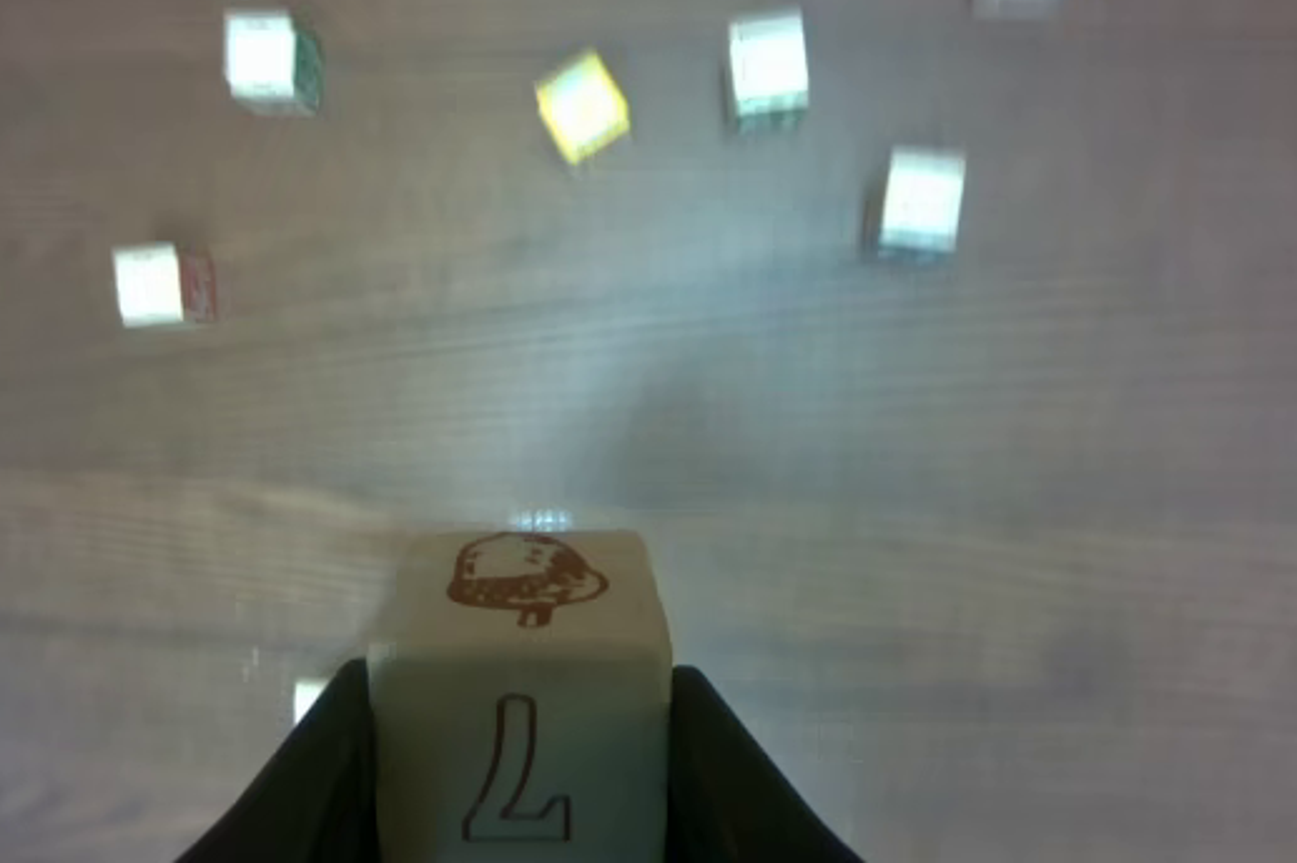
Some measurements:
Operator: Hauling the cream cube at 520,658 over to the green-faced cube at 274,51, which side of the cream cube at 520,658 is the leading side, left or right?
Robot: Left.
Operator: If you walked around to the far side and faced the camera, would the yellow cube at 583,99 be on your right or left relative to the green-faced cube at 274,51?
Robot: Left.
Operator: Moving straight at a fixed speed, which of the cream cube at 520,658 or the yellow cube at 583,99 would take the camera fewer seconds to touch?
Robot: The cream cube.
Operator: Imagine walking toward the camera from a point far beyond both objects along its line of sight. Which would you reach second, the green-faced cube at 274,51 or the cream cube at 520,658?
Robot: The cream cube.
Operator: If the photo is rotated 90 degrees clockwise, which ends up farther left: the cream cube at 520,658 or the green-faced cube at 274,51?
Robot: The cream cube.
